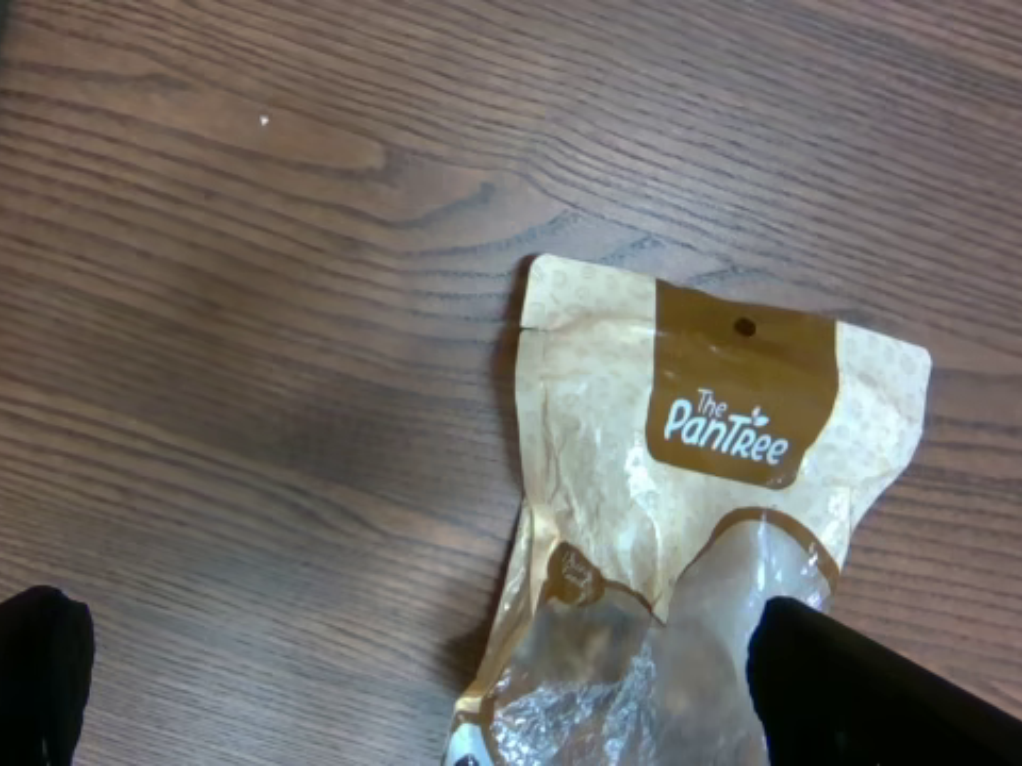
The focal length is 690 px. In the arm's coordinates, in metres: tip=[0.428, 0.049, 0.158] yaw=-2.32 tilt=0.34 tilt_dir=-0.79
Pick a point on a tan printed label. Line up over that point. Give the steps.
Tan printed label: at (746, 371)
Spot straight below the gripper: (404, 424)
Offset right in the picture ≈ 0.113 m
Offset up in the picture ≈ 0.024 m
Picture right, in the arm's axes = (cos(yaw), sin(yaw)) = (cos(-2.32), sin(-2.32)) = (-0.681, -0.732)
Picture up, in the arm's axes = (-sin(yaw), cos(yaw)) = (0.732, -0.681)
Move = offset right · picture right + offset up · picture up = 0.113 · (-0.681, -0.732) + 0.024 · (0.732, -0.681) = (-0.059, -0.099) m
New position = tip + move = (0.428, 0.049) + (-0.059, -0.099) = (0.369, -0.050) m
Distance to move = √((-0.059)² + (-0.099)²) = 0.115 m
Lined up to begin with (within 0.02 m)? 0.115 ≥ 0.02, so no
